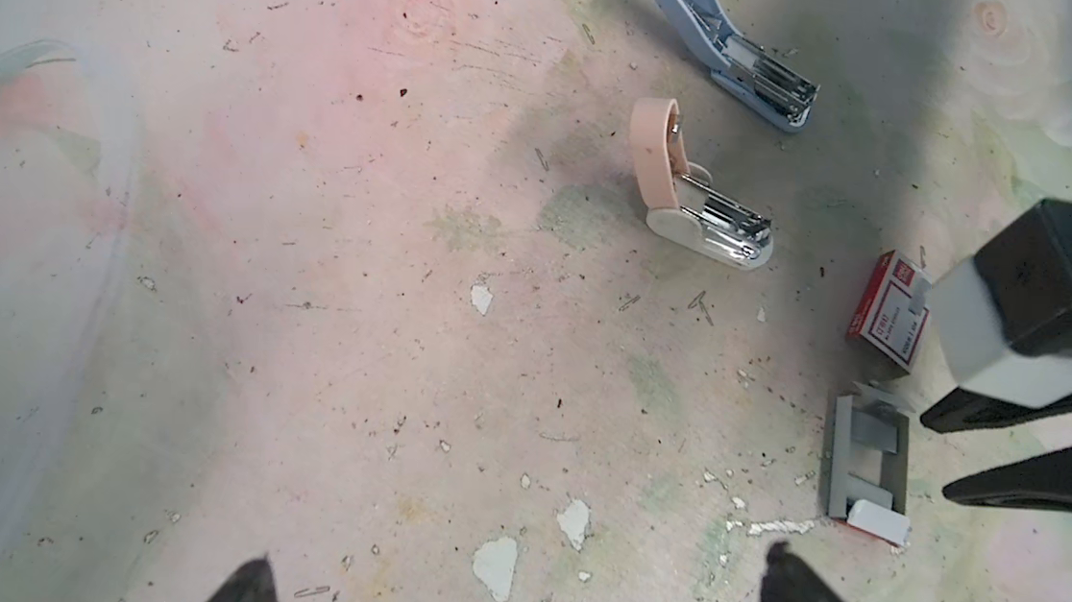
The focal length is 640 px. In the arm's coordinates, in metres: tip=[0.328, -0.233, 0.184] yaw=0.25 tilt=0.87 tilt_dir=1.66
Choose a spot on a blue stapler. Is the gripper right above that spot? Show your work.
Blue stapler: pixel (735, 60)
Going straight down, the gripper lands at: (420, 531)
Offset right in the picture ≈ 0.154 m
Offset up in the picture ≈ 0.210 m
Picture right, in the arm's axes = (cos(yaw), sin(yaw)) = (cos(0.25), sin(0.25)) = (0.969, 0.247)
Picture up, in the arm's axes = (-sin(yaw), cos(yaw)) = (-0.247, 0.969)
Move = offset right × picture right + offset up × picture up = 0.154 × (0.969, 0.247) + 0.210 × (-0.247, 0.969) = (0.097, 0.242) m
New position = tip + move = (0.328, -0.233) + (0.097, 0.242) = (0.425, 0.009) m
Distance to move = √(0.097² + 0.242²) = 0.261 m
Lined up (within 0.02 m)? 0.261 ≥ 0.02, so no
